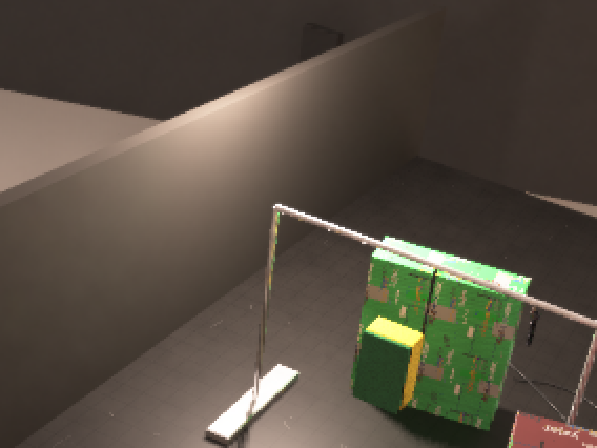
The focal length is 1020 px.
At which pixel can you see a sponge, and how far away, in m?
(387, 364), 1.071 m

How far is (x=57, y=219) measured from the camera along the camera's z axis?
1079 millimetres

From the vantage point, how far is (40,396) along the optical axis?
1151 millimetres

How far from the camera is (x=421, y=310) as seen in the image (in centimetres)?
120.4

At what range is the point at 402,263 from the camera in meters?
1.191

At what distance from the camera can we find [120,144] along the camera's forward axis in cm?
115.6

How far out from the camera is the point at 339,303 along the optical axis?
146.8cm

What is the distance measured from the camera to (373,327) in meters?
1.081
